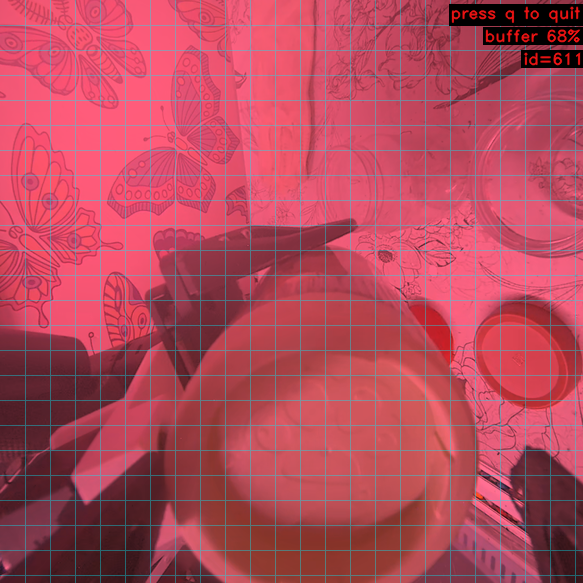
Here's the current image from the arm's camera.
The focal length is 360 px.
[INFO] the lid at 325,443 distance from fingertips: 1.2 centimetres
